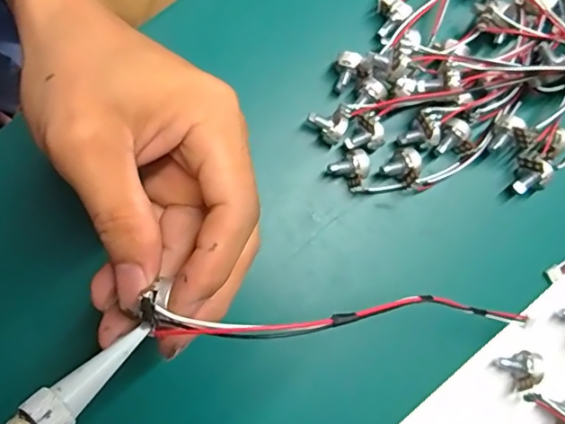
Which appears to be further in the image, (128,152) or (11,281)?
(11,281)

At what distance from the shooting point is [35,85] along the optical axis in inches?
6.96

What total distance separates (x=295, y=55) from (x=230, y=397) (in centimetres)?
19.2

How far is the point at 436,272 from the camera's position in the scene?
0.957 ft

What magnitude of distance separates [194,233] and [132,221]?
3.2 cm

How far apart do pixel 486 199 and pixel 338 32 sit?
4.99 inches

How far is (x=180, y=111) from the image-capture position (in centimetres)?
17.5

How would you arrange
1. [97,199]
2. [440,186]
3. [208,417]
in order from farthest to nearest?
[440,186] > [208,417] > [97,199]

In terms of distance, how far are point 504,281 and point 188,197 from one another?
187 millimetres

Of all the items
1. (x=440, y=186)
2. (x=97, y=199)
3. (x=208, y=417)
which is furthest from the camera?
(x=440, y=186)

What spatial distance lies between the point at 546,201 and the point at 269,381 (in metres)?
0.185

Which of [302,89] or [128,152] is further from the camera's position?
[302,89]

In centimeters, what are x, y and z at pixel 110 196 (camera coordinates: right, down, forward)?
(-5.6, -0.5, 17.2)

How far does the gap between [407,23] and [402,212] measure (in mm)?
102

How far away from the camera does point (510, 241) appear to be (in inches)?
11.90

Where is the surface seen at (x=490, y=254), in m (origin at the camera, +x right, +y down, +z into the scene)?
(0.114, 0.023, 0.299)

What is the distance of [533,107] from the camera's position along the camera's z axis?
0.309 metres

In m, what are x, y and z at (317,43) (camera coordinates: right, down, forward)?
(0.020, -0.096, 0.307)

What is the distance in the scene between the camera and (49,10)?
18.9cm

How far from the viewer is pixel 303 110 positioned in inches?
11.83

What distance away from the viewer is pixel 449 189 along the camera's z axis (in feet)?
0.994

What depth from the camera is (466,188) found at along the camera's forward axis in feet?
1.000

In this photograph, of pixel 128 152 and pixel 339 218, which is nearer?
pixel 128 152
